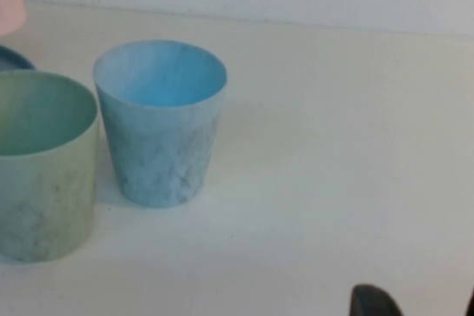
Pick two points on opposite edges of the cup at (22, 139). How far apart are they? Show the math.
True size ≈ 10.9 cm
Edges: (22, 70), (22, 261)
Apparent size = 261 − 70 = 191 px
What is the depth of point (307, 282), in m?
0.321
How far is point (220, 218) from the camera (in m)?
0.352
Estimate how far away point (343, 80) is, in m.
0.504
